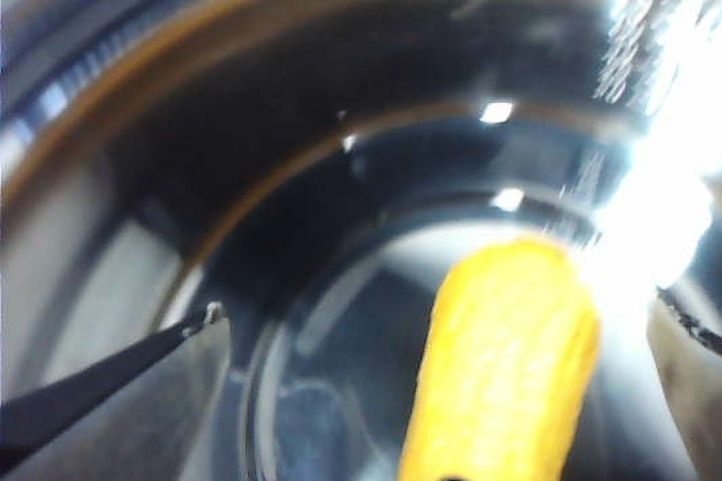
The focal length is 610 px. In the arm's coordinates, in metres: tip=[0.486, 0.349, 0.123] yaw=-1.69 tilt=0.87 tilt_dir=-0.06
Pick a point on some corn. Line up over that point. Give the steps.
Corn: pixel (500, 370)
Going straight down, the gripper lands at: (443, 321)
Offset right in the image ≈ 0.011 m
Offset up in the image ≈ -0.011 m
Image right, in the arm's axes = (cos(yaw), sin(yaw)) = (cos(-1.69), sin(-1.69)) = (-0.119, -0.993)
Image up, in the arm's axes = (-sin(yaw), cos(yaw)) = (0.993, -0.119)
Move = offset right × image right + offset up × image up = 0.011 × (-0.119, -0.993) + (-0.011) × (0.993, -0.119) = (-0.012, -0.010) m
New position = tip + move = (0.486, 0.349) + (-0.012, -0.010) = (0.474, 0.339) m
Length of the move = √((-0.012)² + (-0.010)²) = 0.016 m
Lined up before the move (within 0.02 m)? 0.016 < 0.02, so yes
